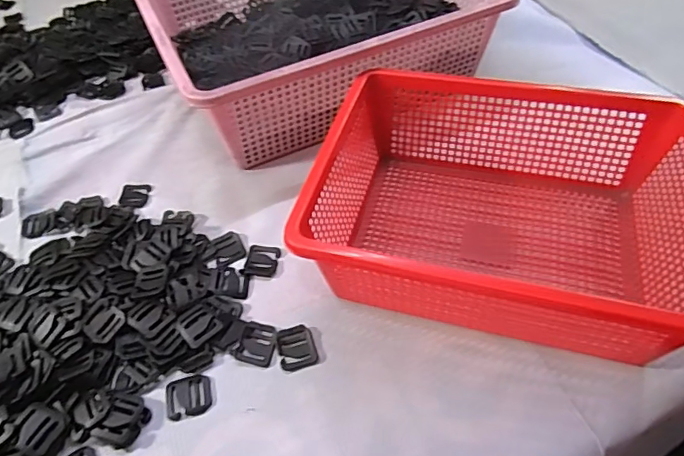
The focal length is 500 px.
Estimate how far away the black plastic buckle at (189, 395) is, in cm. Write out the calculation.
Opposite edges: (165, 397), (213, 397)
Physical size ≈ 3.8 cm
Size in pixels = 213 - 165 = 48 px
Depth = focal length × physical size / size in pixels = 500 × 3.8 / 48 = 39.6 cm
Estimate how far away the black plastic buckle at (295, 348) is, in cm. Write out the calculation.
Opposite edges: (290, 327), (302, 369)
Physical size ≈ 3.6 cm
Size in pixels = √((302 - 290)² + (369 - 327)²) = 44 px
Depth = focal length × physical size / size in pixels = 500 × 3.6 / 44 = 40.9 cm
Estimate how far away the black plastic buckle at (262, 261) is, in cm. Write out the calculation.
Opposite edges: (244, 263), (279, 263)
Physical size ≈ 3.3 cm
Size in pixels = 279 - 244 = 35 px
Depth = focal length × physical size / size in pixels = 500 × 3.3 / 35 = 47.1 cm
